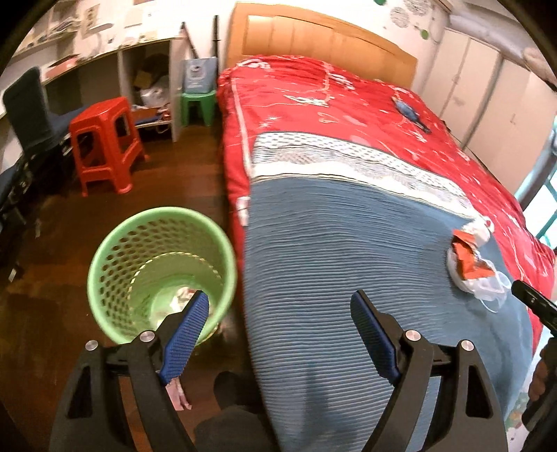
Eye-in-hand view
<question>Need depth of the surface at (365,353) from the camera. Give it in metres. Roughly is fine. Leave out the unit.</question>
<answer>0.17</answer>
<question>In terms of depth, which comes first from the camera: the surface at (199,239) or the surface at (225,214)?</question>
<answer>surface at (199,239)</answer>
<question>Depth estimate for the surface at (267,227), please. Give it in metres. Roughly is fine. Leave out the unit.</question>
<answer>0.29</answer>
